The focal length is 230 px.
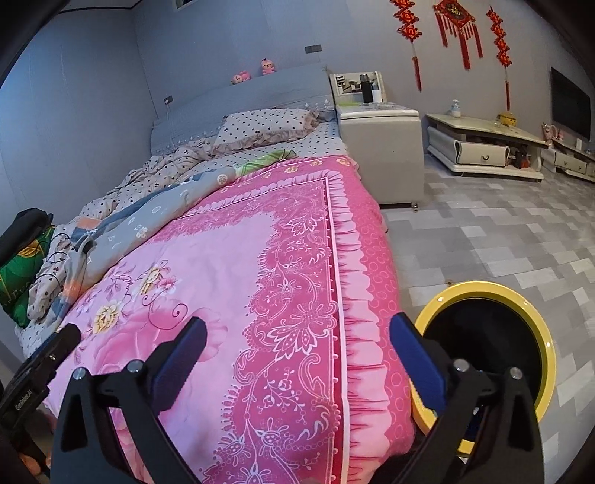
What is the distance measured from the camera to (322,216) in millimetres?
443

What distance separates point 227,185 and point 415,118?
102.8 cm

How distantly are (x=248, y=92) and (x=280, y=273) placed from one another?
2.08 m

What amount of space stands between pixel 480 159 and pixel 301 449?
2.18 metres

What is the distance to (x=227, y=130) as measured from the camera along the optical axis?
61.41 inches

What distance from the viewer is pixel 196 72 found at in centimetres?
172.7

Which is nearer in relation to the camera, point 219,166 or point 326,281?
point 326,281

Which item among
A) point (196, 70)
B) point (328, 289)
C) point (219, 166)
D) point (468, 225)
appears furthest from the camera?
point (196, 70)

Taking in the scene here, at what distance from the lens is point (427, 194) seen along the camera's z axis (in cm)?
138.6

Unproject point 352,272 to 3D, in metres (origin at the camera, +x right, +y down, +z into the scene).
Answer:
(0.079, 0.026, 0.323)

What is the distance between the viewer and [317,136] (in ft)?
4.14

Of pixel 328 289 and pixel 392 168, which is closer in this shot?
pixel 328 289

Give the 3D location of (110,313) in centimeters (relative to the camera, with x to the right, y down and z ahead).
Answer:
(-43.5, 13.8, 38.6)

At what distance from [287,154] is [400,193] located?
0.73 metres

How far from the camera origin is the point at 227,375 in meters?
0.23

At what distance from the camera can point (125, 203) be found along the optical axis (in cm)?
108.1

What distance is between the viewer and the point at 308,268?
0.35 meters
